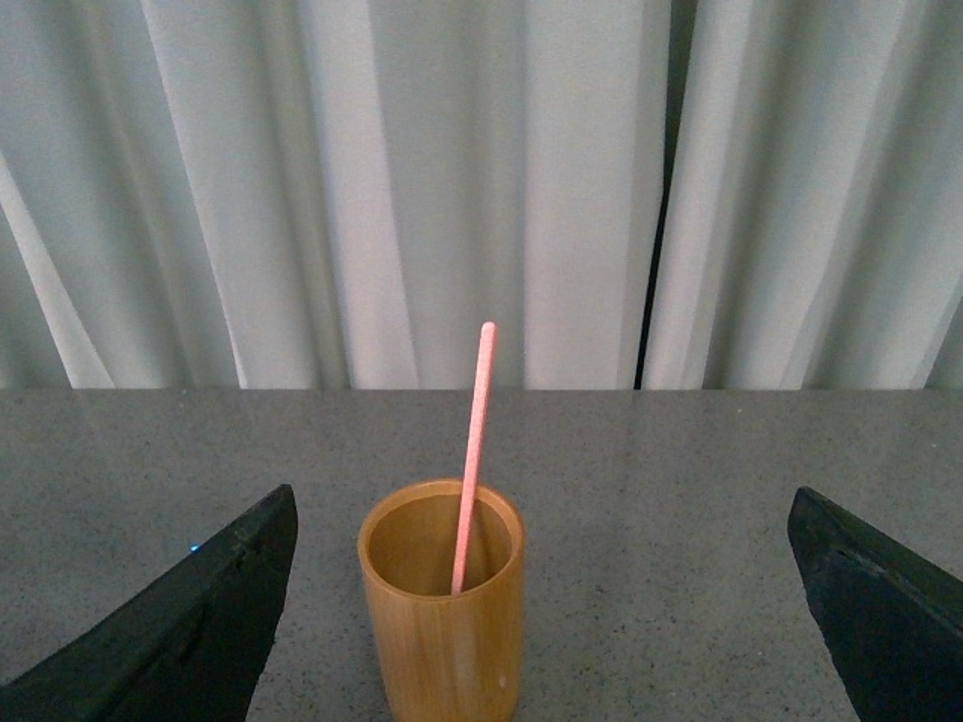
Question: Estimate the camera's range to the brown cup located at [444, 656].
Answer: Around 28.2 cm

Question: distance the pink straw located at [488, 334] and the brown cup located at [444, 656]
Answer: Around 15.5 cm

